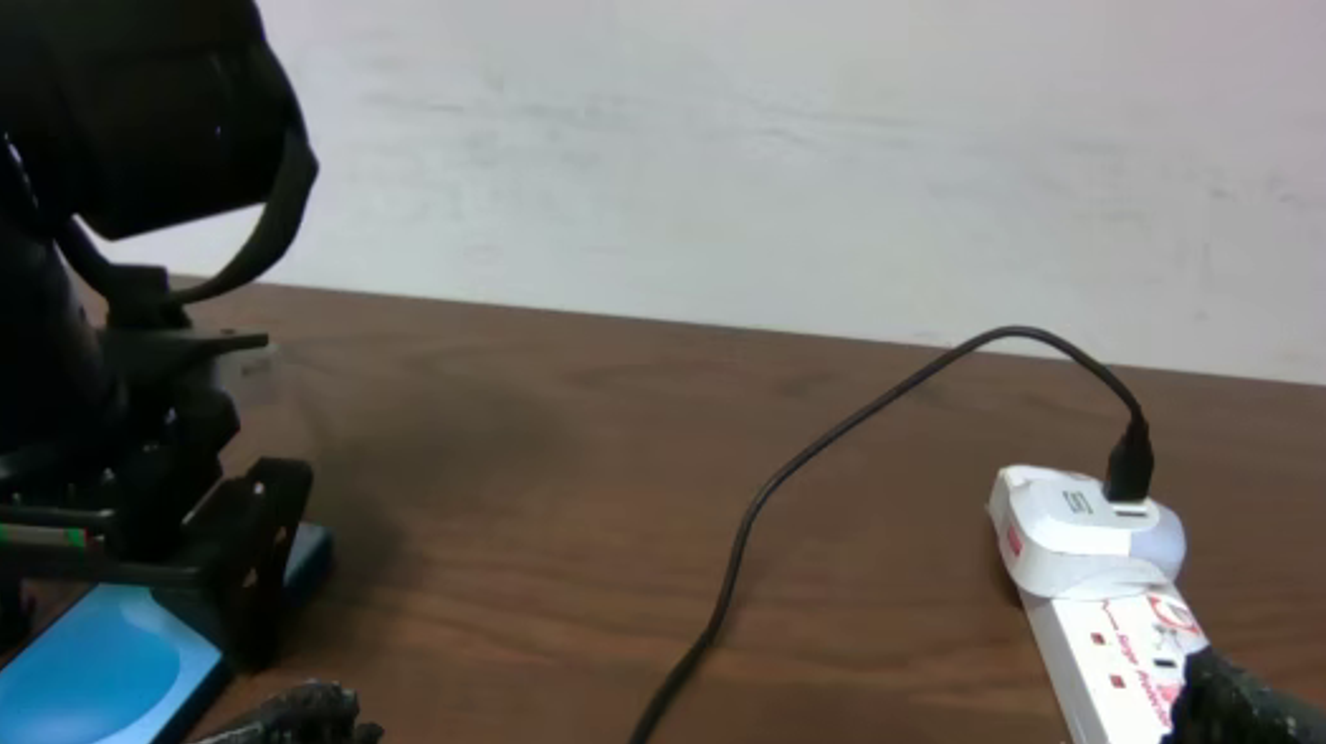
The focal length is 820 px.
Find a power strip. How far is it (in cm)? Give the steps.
Location: (1091, 552)
Edges: (1054, 687), (1201, 631)
Size in pixels = √((1201 - 1054)² + (687 - 631)²) = 157 px
Actual size ≈ 6.0 cm
Distance from the camera = focal length × actual size / size in pixels = 820 × 6.0 / 157 = 31.3 cm
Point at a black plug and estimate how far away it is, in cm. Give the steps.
Location: (1132, 459)
Edges: (1123, 502), (1140, 417)
Size in pixels = √((1140 - 1123)² + (502 - 417)²) = 87 px
Actual size ≈ 3.9 cm
Distance from the camera = focal length × actual size / size in pixels = 820 × 3.9 / 87 = 36.8 cm
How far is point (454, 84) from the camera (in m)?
0.546
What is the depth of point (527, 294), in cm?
61.8
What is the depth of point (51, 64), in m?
0.201
